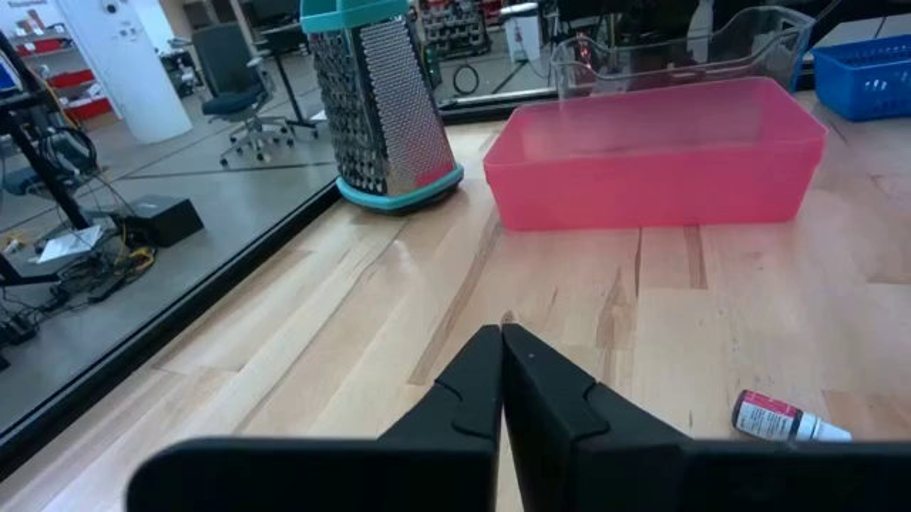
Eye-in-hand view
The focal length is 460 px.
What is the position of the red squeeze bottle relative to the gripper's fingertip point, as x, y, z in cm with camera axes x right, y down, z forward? (12.6, 5.1, 9.3)
